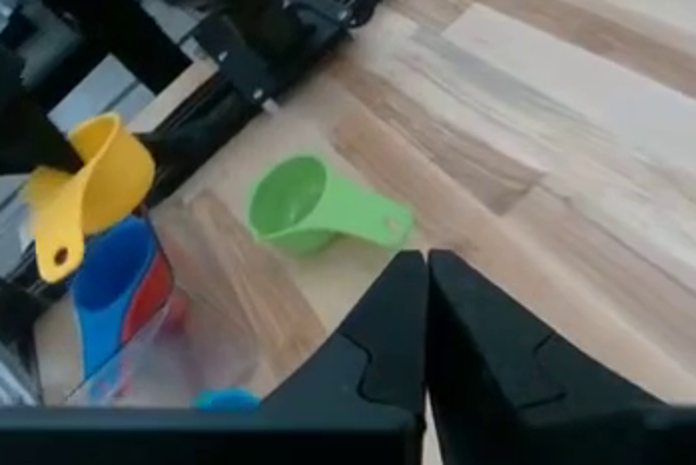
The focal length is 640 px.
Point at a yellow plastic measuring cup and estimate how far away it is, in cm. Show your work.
Location: (82, 202)
Edges: (35, 240), (133, 138)
Size in the image = √((133 - 35)² + (240 - 138)²) = 141 px
Physical size ≈ 9.0 cm
Depth = focal length × physical size / size in the image = 640 × 9.0 / 141 = 40.9 cm
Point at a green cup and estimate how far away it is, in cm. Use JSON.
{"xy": [312, 206], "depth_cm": 47.8}
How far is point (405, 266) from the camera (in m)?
0.096
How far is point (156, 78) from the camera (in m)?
1.008
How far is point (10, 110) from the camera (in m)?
0.397
